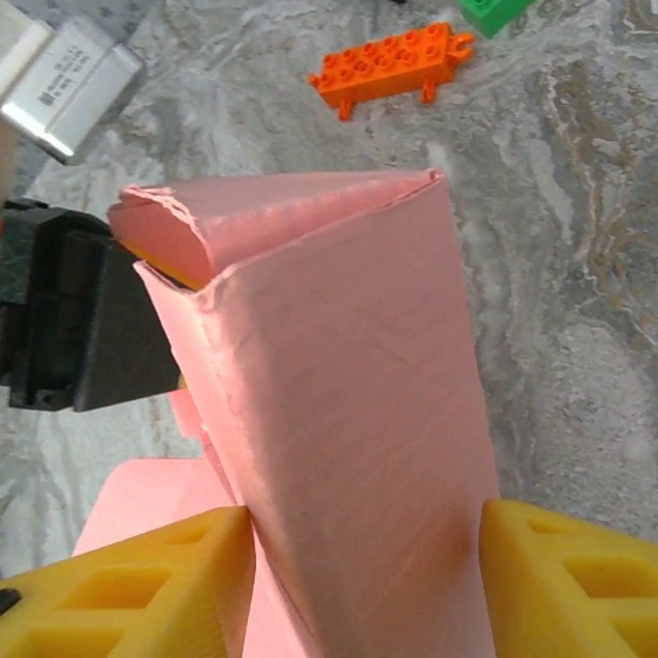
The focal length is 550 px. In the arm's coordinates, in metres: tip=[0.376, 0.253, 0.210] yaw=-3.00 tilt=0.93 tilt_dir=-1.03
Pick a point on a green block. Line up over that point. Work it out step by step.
Green block: pixel (489, 7)
Going straight down, the gripper lands at: (367, 529)
Gap right in the image ~ 0.009 m
Gap up in the image ~ 0.305 m
Image right, in the arm's axes = (cos(yaw), sin(yaw)) = (cos(-3.00), sin(-3.00)) = (-0.990, -0.141)
Image up, in the arm's axes = (-sin(yaw), cos(yaw)) = (0.141, -0.990)
Move = gap right * image right + gap up * image up = 0.009 * (-0.990, -0.141) + 0.305 * (0.141, -0.990) = (0.034, -0.303) m
Goal = tip + move = (0.376, 0.253) + (0.034, -0.303) = (0.410, -0.050) m
Length of the move = sqrt(0.034**2 + (-0.303)**2) = 0.305 m
Lined up already (within 0.02 m)? 0.305 >= 0.02, so no
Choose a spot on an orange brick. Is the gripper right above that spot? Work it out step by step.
Orange brick: pixel (417, 59)
Going straight down, the gripper lands at: (367, 529)
Gap right in the image ~ -0.040 m (as if seen from straight overhead; perspective puts the point's pixel right of the landing spot)
Gap up in the image ~ 0.287 m
Image right, in the arm's axes = (cos(yaw), sin(yaw)) = (cos(-3.00), sin(-3.00)) = (-0.990, -0.141)
Image up, in the arm's axes = (-sin(yaw), cos(yaw)) = (0.141, -0.990)
Move = gap right * image right + gap up * image up = -0.040 * (-0.990, -0.141) + 0.287 * (0.141, -0.990) = (0.080, -0.278) m
Goal = tip + move = (0.376, 0.253) + (0.080, -0.278) = (0.456, -0.025) m
Length of the move = sqrt(0.080**2 + (-0.278)**2) = 0.289 m
Lined up (within 0.02 m)? 0.289 >= 0.02, so no
